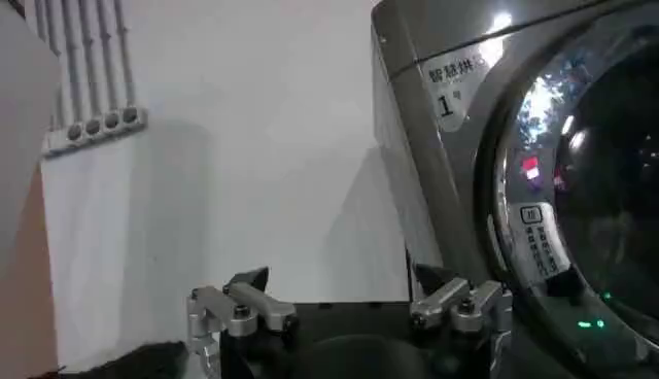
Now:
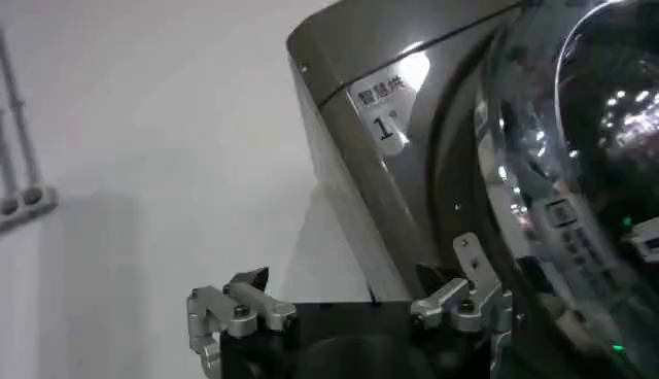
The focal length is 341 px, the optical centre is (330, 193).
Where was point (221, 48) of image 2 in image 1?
out of view
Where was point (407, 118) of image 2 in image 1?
[469, 100]
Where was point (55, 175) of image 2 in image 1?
[148, 99]
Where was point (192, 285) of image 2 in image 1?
[249, 215]
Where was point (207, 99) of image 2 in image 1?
[285, 46]
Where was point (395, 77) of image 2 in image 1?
[467, 60]
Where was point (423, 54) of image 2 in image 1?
[500, 40]
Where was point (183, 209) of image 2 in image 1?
[250, 147]
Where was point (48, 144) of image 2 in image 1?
[144, 71]
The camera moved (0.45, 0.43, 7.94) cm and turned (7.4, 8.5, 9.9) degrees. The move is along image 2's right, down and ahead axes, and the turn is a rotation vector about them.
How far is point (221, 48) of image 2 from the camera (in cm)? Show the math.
Same point in image 1: out of view, so can't triangulate
Depth by eye ≈ 147.5 cm
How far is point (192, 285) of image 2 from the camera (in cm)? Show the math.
Same point in image 1: (249, 215)
Lens distortion: small
With the camera's turn undone = (249, 215) rotated by (-7.4, -8.5, -9.9) degrees = (201, 281)
Shift in x = 201 − 192 = 9 px, too small to triangulate
Depth by eye ≈ 122.3 cm
